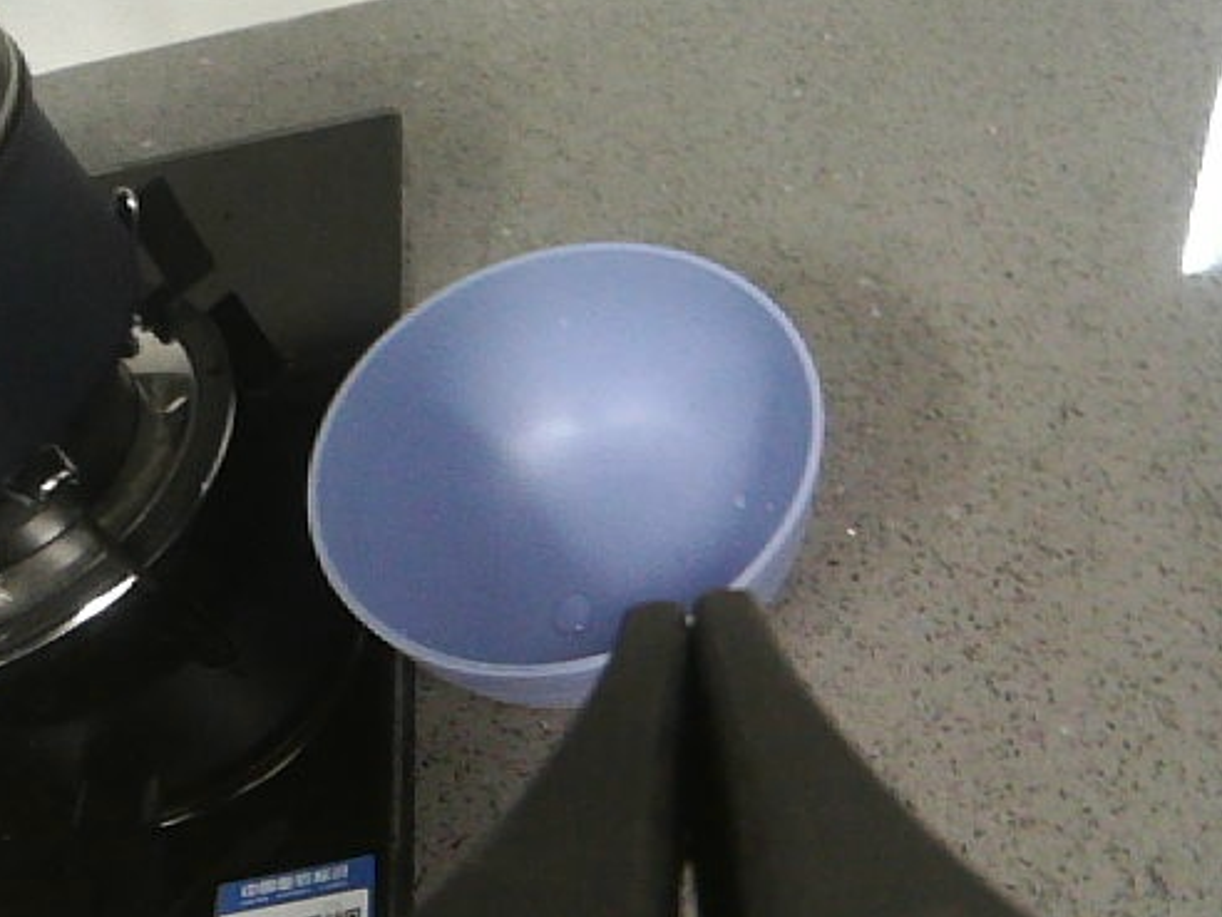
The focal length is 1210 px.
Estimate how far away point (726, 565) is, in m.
0.38
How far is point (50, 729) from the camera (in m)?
0.39
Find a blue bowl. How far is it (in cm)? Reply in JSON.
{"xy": [577, 438], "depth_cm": 41.0}
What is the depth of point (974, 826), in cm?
33.3
